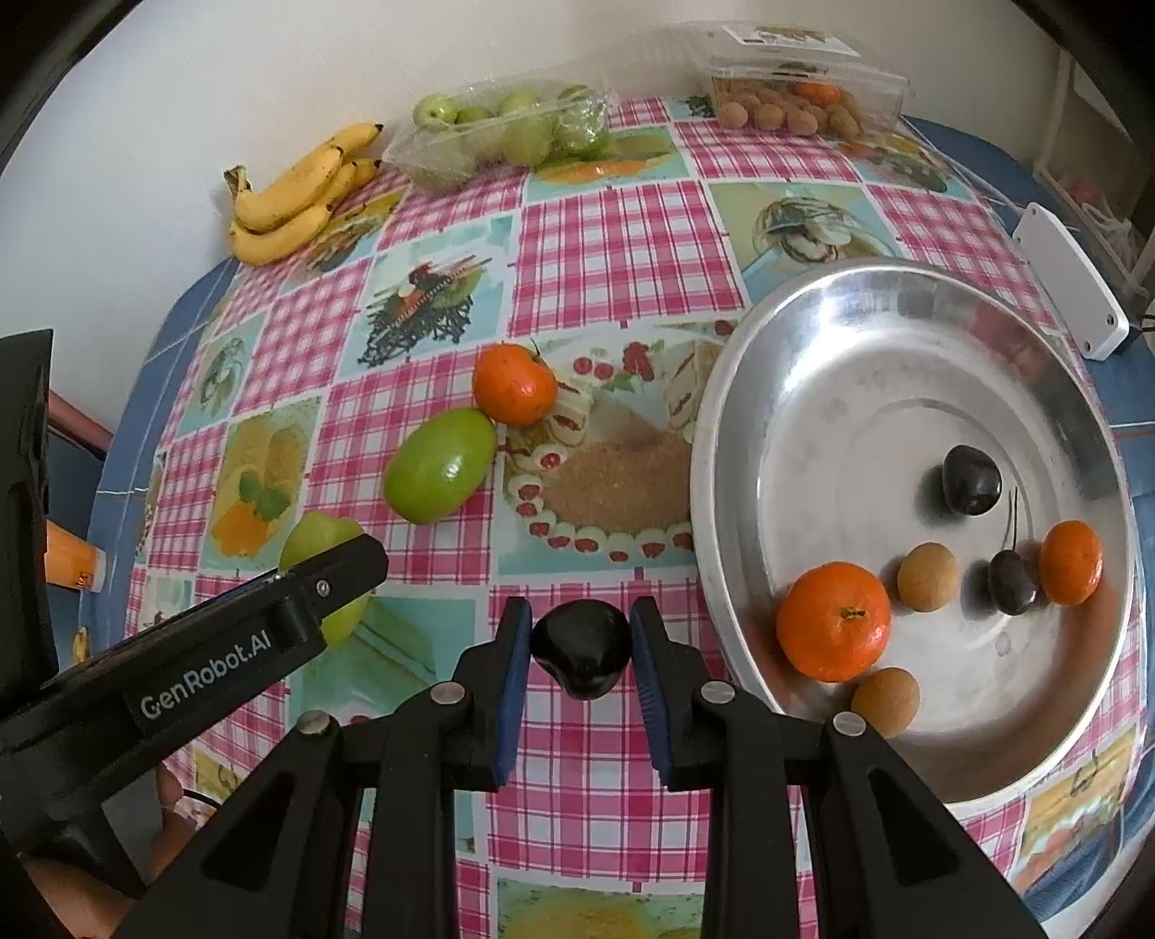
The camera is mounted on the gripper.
| the round metal tray or the small dark plum located at (579, 640) in front | small dark plum |
| the small dark plum located at (579, 640) width (real) (centimeters) | 2.5 |
